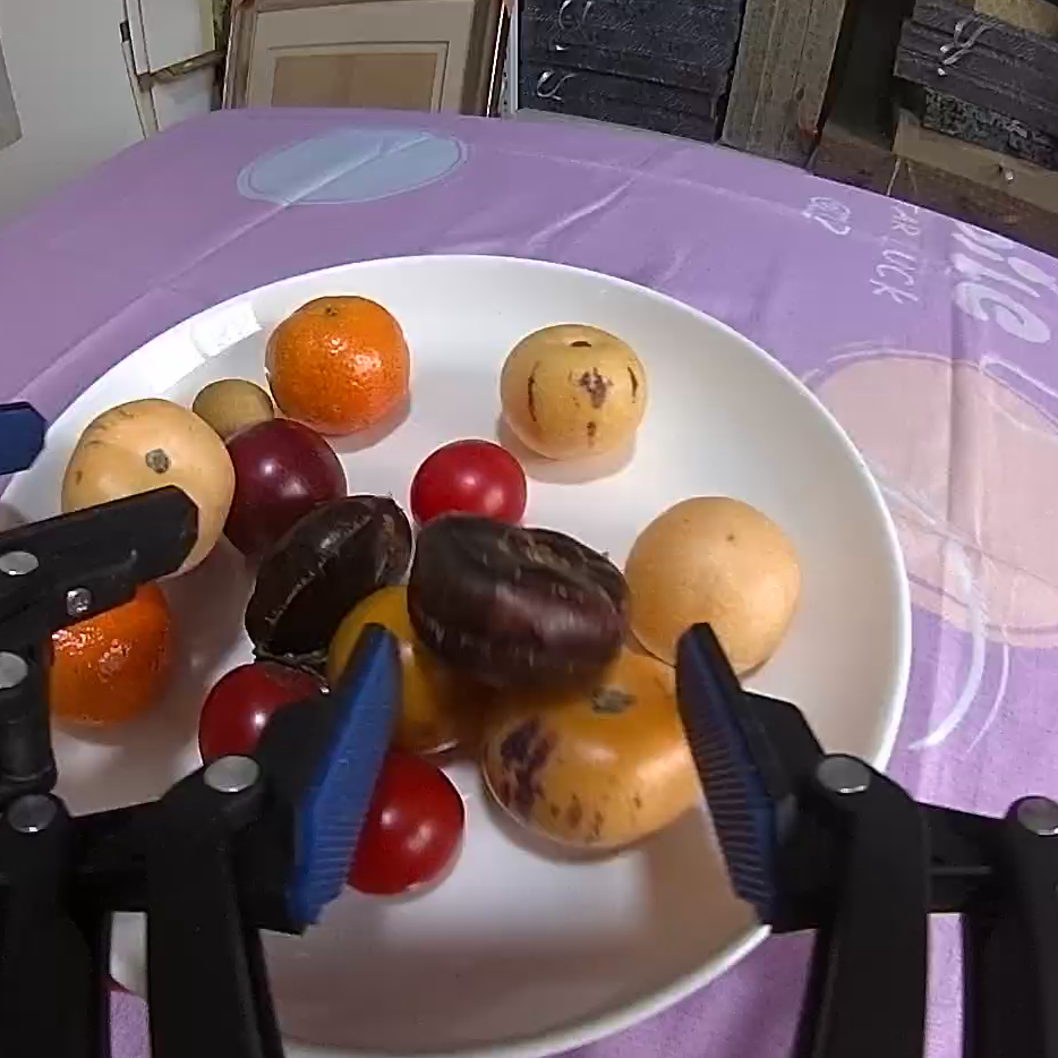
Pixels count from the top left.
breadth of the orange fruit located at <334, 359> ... 4.6 centimetres
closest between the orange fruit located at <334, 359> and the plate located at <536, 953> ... The plate
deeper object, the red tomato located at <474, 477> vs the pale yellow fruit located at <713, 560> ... The red tomato
